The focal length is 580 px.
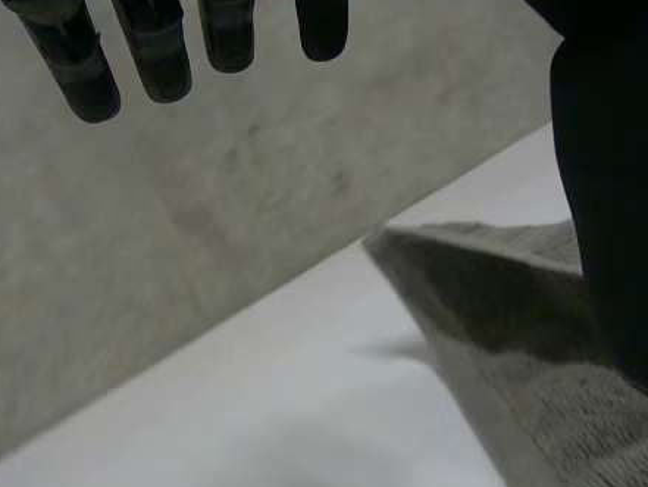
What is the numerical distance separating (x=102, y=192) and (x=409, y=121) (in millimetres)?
393

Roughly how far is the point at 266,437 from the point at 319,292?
237 millimetres

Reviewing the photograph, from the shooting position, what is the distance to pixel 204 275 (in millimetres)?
607

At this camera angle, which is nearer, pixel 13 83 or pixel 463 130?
pixel 13 83

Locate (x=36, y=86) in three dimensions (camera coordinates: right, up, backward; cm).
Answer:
(-25.8, 14.1, -53.2)

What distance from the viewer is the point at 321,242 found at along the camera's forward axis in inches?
26.81

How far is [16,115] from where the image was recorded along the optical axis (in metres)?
0.523

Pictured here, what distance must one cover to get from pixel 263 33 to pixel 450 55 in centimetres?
27.9

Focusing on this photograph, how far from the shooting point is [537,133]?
0.865 m

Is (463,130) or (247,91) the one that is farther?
(463,130)

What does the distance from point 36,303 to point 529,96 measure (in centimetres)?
72.7

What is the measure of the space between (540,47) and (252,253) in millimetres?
576

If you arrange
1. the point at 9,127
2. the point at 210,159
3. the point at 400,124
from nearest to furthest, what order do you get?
1. the point at 9,127
2. the point at 210,159
3. the point at 400,124

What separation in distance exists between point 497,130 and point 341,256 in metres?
0.355

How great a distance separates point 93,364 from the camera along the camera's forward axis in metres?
0.546

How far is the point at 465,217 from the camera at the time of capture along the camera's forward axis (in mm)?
637

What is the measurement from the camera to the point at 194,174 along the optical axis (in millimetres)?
606

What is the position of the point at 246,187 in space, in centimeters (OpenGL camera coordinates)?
(-8.4, 6.0, -63.5)

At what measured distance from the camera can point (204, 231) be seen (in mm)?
609

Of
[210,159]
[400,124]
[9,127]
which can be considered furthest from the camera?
[400,124]

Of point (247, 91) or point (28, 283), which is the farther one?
point (247, 91)

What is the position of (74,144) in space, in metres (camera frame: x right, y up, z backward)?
(-0.231, 0.091, -0.547)

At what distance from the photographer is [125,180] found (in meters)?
0.570
